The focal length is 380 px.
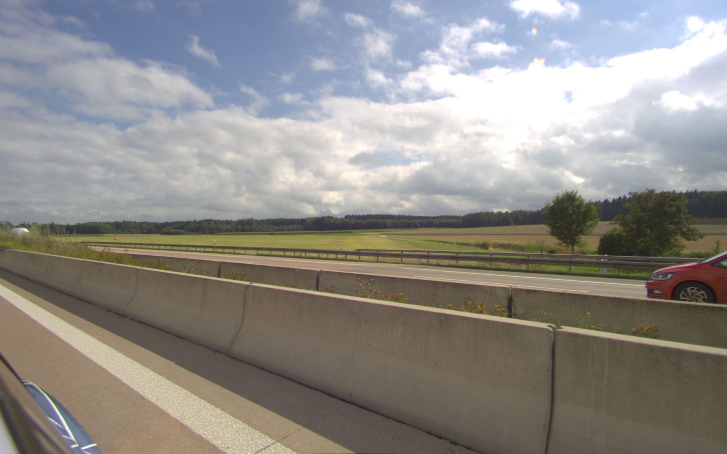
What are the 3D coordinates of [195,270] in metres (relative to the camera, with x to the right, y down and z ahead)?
(-4.18, 1.13, 9.74)

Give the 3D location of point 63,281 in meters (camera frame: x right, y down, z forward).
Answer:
(-7.58, 1.39, 9.73)

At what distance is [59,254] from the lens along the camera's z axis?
12.5 meters

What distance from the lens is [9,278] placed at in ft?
42.3

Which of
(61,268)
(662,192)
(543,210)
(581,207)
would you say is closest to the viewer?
(61,268)

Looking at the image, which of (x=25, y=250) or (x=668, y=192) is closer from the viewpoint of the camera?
(x=25, y=250)

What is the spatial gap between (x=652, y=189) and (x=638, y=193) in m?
1.34

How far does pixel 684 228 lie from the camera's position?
31.6 m

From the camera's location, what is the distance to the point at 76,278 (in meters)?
9.32

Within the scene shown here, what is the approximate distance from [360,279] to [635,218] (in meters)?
34.0

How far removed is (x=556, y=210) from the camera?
4180 centimetres

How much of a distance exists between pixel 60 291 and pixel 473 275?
14.4 m

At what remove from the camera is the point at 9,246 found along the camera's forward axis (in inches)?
682

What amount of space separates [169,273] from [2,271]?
11665mm

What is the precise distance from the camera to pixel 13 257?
15.2m

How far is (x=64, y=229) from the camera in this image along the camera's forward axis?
15.0 meters

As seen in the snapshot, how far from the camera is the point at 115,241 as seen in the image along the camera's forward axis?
63.2m

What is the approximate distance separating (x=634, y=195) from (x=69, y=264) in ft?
134

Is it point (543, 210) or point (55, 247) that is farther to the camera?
point (543, 210)

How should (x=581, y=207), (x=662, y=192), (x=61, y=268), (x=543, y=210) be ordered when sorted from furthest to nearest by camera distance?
(x=543, y=210)
(x=581, y=207)
(x=662, y=192)
(x=61, y=268)

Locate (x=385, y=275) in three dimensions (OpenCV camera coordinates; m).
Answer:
(1.14, 2.01, 15.67)

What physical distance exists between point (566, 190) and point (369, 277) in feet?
119
